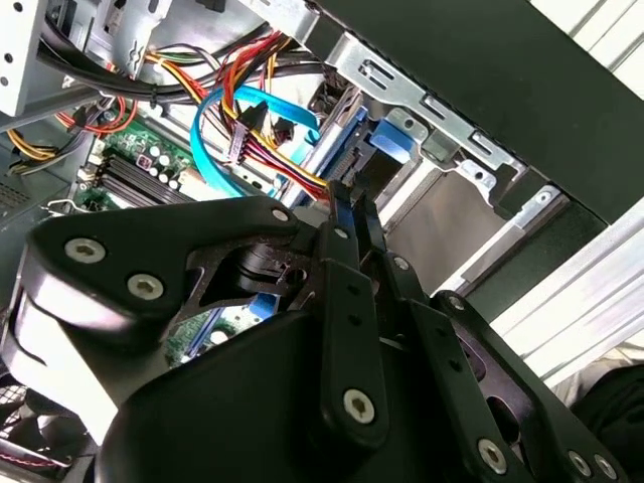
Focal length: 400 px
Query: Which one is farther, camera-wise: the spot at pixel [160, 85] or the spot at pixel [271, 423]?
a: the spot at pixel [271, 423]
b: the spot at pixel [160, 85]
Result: b
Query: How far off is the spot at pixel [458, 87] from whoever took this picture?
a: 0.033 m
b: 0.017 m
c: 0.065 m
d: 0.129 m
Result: d
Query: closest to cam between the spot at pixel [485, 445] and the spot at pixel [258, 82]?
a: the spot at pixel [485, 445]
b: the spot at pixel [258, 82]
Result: a
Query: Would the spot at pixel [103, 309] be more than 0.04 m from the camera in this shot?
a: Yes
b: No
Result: a
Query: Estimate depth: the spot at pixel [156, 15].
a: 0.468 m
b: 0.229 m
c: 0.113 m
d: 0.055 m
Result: b
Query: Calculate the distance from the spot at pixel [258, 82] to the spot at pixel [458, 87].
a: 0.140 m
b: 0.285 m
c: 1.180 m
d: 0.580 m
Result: a
